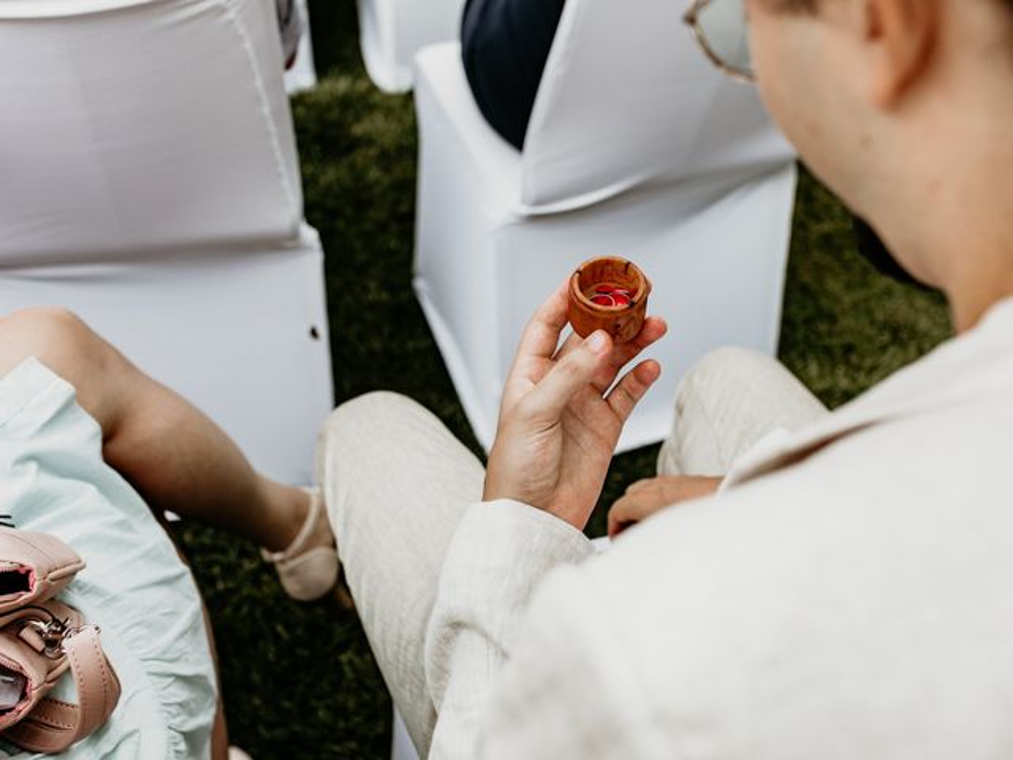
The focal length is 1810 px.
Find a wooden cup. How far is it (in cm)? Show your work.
Location: (608, 314)
Edges: (602, 257), (616, 342)
Span in pixels = √((616 − 602)² + (342 − 257)²) = 86 px
Real span ≈ 5.5 cm
Distance = focal length × real span ÷ span in pixels = 1810 × 5.5 ÷ 86 = 115.8 cm
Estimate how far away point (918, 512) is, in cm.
72.0
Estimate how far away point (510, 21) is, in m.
1.37
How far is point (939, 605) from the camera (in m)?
0.71
